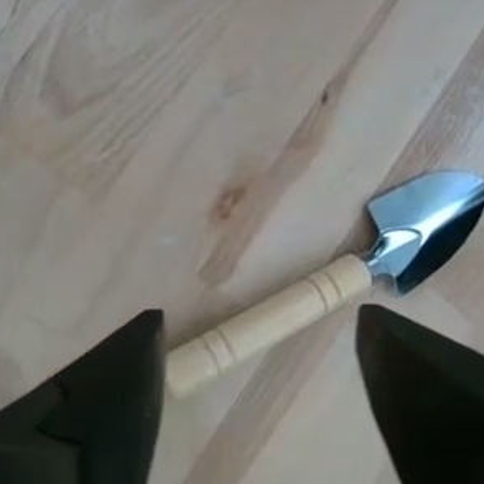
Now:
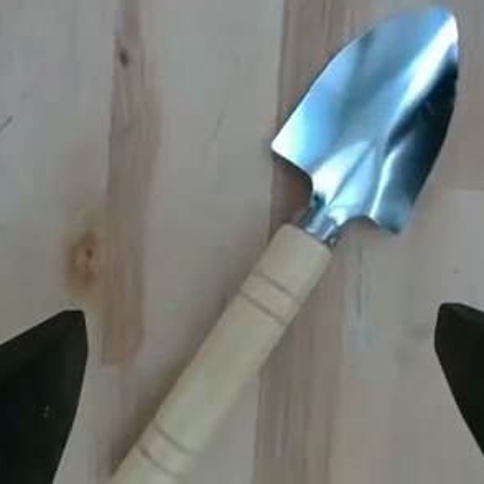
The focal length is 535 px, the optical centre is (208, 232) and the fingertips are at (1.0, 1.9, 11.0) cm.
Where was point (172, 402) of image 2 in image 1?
[237, 323]
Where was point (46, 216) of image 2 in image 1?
[224, 161]
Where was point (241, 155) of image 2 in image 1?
[347, 198]
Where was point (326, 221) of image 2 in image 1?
[375, 266]
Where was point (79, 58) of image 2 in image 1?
[302, 82]
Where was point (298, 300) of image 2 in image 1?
[342, 301]
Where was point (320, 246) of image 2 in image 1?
[369, 277]
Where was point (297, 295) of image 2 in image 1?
[343, 298]
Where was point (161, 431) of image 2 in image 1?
[225, 338]
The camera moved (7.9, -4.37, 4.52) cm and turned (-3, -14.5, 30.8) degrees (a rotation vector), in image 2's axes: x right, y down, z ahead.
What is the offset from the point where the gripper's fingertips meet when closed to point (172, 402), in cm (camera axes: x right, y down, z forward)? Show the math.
In image 1: (237, 323)
Lens distortion: small
Without the rotation = (237, 323) rotated by (3, 14.5, -30.8) degrees = (409, 234)
Disparity in x = 409 - 172 = 237 px
Pixels from centre = 409 - 208 = 201 px
Depth = (focal length × move right - pixels from centre × move ahead) / disparity = (535 × 7.9 - 201 × 4.52) / 237 = (4226.5 - 908.52) / 237 = 3317.98 / 237 = 14.0 cm
Right of the camera = (x - centre x) × depth / focal length = (172 - 208) × 14.0 / 535 = -0.9 cm
Down from the camera = (y - centre y) × depth / focal length = (402 - 232) × 14.0 / 535 = 4.4 cm
From the fingertips = (right, down, depth) - fingertips = (-0.9, 4.4, 14.0) - (1.0, 1.9, 11.0) = (-1.9, 2.5, 3.0) cm
Between the fingers? no
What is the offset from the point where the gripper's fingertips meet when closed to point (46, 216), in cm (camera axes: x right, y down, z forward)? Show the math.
In image 1: (224, 161)
Lens distortion: small
Without the rotation = (224, 161) rotated by (3, 14.5, -30.8) degrees = (309, 96)
Disparity in x = 309 - 46 = 263 px
Pixels from centre = 309 - 208 = 101 px
Depth = (focal length × move right - pixels from centre × move ahead) / disparity = (535 × 7.9 - 101 × 4.52) / 263 = (4226.5 - 456.52) / 263 = 3769.98 / 263 = 14.3 cm
Right of the camera = (x - centre x) × depth / focal length = (46 - 208) × 14.3 / 535 = -4.3 cm
Down from the camera = (y - centre y) × depth / focal length = (216 - 232) × 14.3 / 535 = -0.4 cm
From the fingertips = (right, down, depth) - fingertips = (-4.3, -0.4, 14.3) - (1.0, 1.9, 11.0) = (-5.3, -2.3, 3.3) cm
Between the fingers? no
